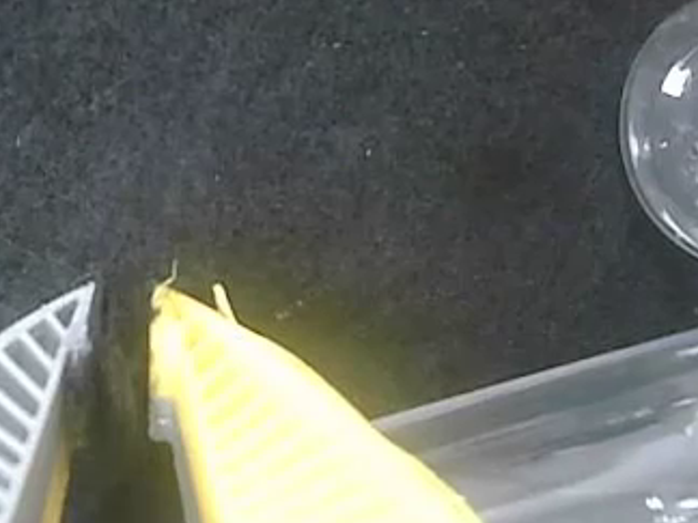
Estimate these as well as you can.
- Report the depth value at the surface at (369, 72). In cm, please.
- The camera is 14.3 centimeters from the surface at (369, 72).
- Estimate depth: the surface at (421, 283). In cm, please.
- The surface at (421, 283) sits about 14.1 centimeters away.
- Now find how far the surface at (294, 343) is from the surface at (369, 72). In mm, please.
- Best guess: 41 millimeters.
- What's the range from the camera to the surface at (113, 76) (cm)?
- Depth: 13.4 centimeters.
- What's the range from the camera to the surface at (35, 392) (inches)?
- It's roughly 4.1 inches from the lens.
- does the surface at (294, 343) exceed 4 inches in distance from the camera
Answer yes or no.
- yes
